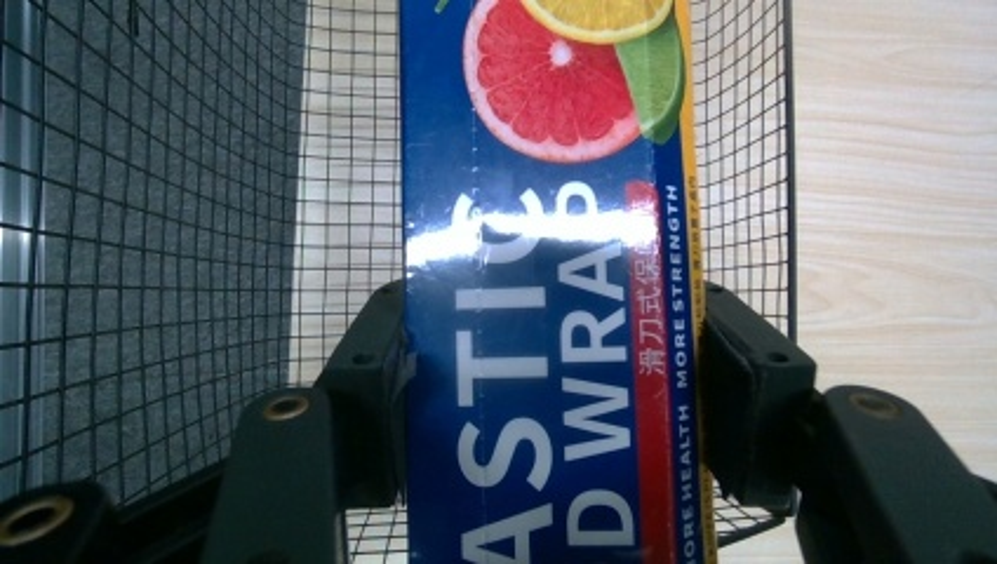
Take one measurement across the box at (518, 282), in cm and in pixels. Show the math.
Real size ≈ 4.8 cm
Edge pixels: (406, 284), (702, 279)
Apparent size = √((702 - 406)² + (284 - 279)²) = 296 px
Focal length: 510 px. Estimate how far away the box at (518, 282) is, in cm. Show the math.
Depth = focal length · real size / apparent size = 510 · 4.8 / 296 = 8.3 cm
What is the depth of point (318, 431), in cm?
6.2
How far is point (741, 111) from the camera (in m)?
0.359
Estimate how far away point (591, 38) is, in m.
0.085
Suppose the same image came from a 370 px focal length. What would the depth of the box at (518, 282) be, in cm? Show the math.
Depth = focal length · real size / apparent size = 370 · 4.8 / 296 = 6.0 cm
